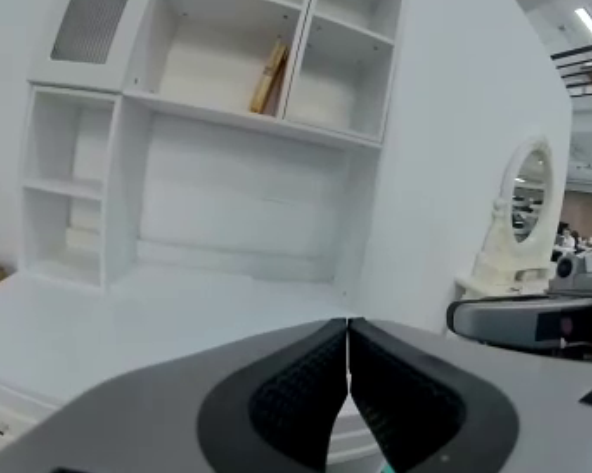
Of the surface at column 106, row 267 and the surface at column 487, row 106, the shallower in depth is the surface at column 106, row 267.
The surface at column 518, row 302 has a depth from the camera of 0.140 m.
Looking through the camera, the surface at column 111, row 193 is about 0.631 m away.
